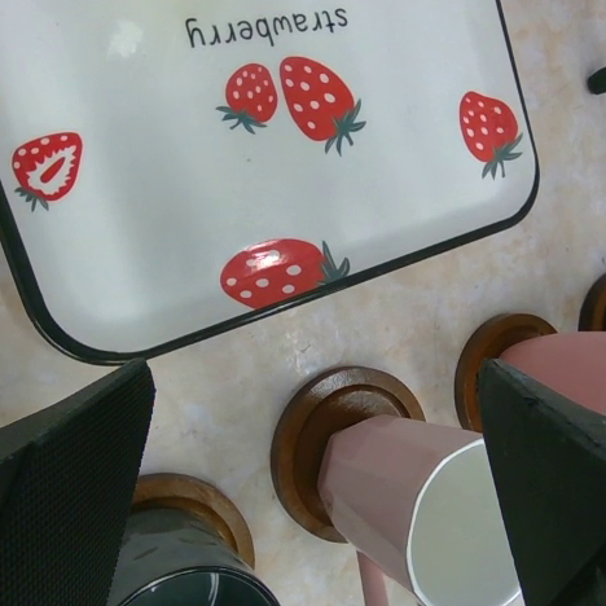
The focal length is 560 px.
Operator: How far forward along the gripper's pointing direction does the bare ringed brown coaster at x=505, y=330 sit relative to the gripper's fingertips?
a: 288 millimeters b: 502 millimeters c: 166 millimeters d: 95 millimeters
Robot: c
Operator: How far forward along the gripper's pointing direction does the pink cup at x=574, y=363 sit relative to the gripper's fingertips?
a: 108 millimeters b: 12 millimeters c: 51 millimeters d: 24 millimeters
Robot: a
Operator: Is the gripper to the left of the bare ringed brown coaster at x=505, y=330 in the image?
a: Yes b: No
Robot: a
Operator: Is the pink cup at x=574, y=363 left or right of the robot hand?
a: right b: left
Robot: a
